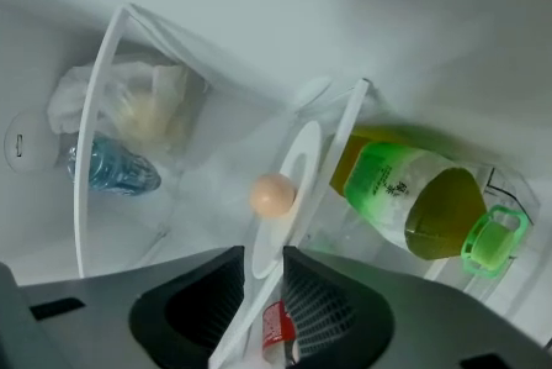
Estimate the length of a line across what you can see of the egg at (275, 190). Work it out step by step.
Real size ≈ 4.4 cm
Opposite edges: (258, 216), (285, 176)
Size in the image = sqrt((285 - 258)^2 + (216 - 176)^2) = 48 px
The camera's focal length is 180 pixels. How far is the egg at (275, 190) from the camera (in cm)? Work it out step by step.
Distance = focal length * real size / size in the image = 180 * 4.4 / 48 = 16.5 cm
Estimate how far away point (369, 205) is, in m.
0.161
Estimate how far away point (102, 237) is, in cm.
33.2
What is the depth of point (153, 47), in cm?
20.7
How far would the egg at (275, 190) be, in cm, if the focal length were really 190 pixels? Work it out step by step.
Distance = focal length * real size / size in the image = 190 * 4.4 / 48 = 17.4 cm
